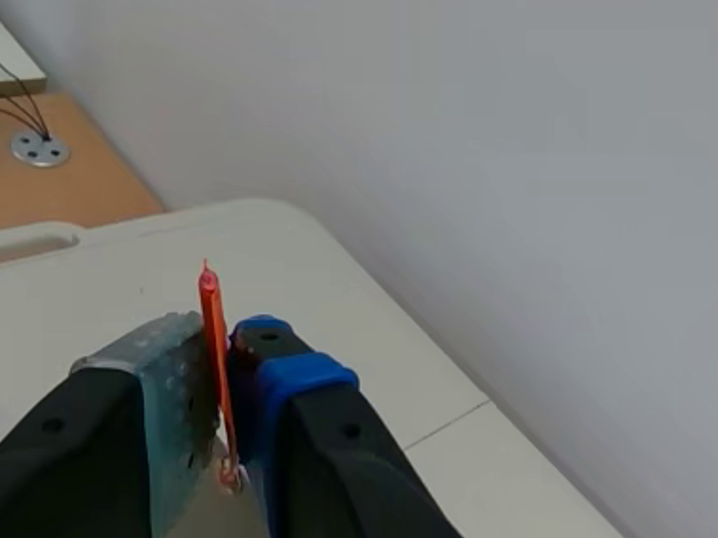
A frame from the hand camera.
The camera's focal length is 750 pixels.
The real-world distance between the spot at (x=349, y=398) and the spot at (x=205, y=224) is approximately 54.3 centimeters.
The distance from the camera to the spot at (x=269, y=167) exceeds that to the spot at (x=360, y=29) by 12.6 centimeters.
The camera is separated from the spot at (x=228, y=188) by 87.7 centimeters.
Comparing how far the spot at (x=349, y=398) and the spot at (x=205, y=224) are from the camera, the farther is the spot at (x=205, y=224).
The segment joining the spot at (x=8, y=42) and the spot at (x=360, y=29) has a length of 66.1 centimeters.
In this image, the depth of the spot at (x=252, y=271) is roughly 60.5 centimeters.
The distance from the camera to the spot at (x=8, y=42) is 108.4 centimeters.
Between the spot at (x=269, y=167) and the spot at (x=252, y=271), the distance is 24.5 centimeters.
